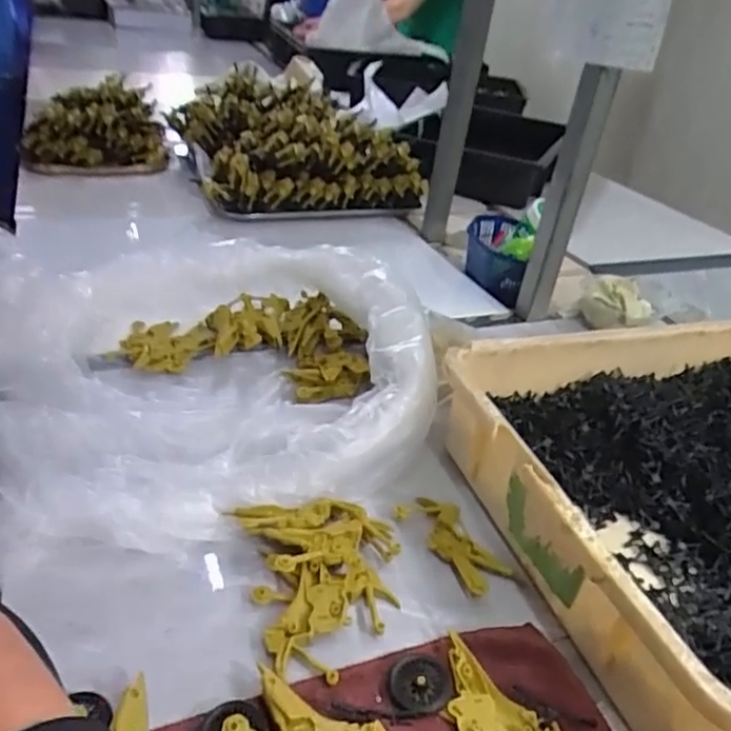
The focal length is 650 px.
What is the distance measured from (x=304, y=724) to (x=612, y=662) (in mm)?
196

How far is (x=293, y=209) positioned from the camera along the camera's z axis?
3.359 ft

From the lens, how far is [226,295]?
2.482 ft

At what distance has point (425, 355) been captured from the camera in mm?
568

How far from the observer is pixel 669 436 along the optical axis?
0.579 meters

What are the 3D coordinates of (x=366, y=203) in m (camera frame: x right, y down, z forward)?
(0.001, -0.267, 1.078)

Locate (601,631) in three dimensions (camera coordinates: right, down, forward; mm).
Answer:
(152, 171, 419)

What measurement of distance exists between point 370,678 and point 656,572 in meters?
0.245

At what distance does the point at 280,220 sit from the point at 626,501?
26.43 inches

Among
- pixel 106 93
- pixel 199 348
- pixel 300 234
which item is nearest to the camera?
pixel 199 348

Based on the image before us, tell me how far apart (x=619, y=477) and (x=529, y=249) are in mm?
380

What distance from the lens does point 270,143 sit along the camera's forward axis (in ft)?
3.290

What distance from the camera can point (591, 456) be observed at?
0.582m

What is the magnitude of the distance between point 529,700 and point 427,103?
1.472 meters

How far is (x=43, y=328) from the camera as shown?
568 millimetres

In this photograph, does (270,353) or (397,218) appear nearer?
(270,353)

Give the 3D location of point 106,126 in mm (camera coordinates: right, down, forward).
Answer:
(-446, -412, 1128)

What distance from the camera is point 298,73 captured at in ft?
5.653

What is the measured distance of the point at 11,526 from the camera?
454mm

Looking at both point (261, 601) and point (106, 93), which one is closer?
point (261, 601)

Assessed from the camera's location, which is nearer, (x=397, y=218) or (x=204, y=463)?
(x=204, y=463)

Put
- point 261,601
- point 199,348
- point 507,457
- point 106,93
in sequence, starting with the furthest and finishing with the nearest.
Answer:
point 106,93, point 199,348, point 507,457, point 261,601

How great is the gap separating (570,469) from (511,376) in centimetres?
9.8
